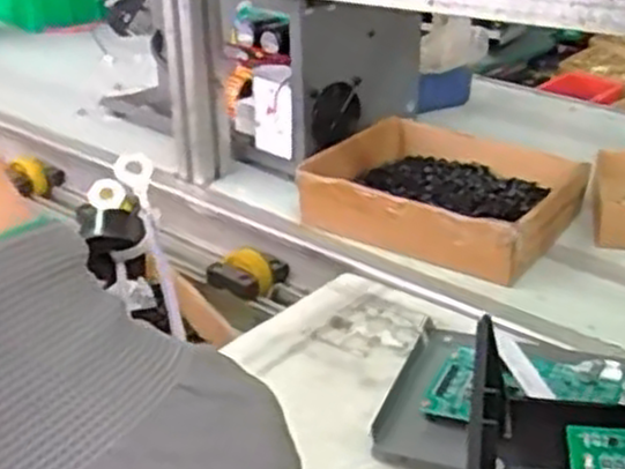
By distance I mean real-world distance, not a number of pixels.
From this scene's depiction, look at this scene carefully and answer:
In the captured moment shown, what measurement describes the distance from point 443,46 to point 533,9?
0.536 metres

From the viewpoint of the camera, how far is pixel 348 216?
80.4 cm

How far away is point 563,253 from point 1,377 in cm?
62.1

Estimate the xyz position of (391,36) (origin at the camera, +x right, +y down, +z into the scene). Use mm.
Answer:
(83, -212, 936)

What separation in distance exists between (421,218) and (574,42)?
0.984m

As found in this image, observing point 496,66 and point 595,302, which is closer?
point 595,302

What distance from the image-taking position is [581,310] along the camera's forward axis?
70.4 cm

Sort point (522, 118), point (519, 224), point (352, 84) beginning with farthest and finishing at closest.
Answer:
point (522, 118) → point (352, 84) → point (519, 224)

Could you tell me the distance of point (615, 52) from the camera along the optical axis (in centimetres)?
151.6

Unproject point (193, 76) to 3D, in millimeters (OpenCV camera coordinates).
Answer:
(-115, -156, 891)

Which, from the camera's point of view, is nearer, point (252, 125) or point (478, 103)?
point (252, 125)

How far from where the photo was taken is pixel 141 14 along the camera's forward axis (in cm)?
151.5

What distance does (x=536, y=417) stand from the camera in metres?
0.336

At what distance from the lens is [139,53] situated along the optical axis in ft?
4.453

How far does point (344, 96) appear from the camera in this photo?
0.926m

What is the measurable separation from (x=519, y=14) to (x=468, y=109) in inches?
22.55

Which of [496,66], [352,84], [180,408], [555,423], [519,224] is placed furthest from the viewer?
[496,66]

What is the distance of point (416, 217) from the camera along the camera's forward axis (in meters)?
0.757

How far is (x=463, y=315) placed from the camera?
2.297ft

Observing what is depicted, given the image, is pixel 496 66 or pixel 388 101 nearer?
pixel 388 101

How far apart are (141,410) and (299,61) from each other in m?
0.659

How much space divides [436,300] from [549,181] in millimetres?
217

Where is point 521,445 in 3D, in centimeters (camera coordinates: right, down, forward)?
(7.8, 7.9, 32.7)
